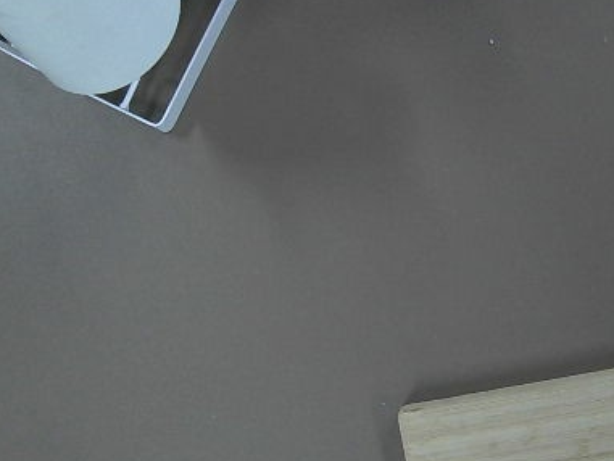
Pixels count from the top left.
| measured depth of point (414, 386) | 39.1 cm |
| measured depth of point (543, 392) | 36.2 cm |
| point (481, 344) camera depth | 38.6 cm |
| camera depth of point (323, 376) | 40.2 cm |
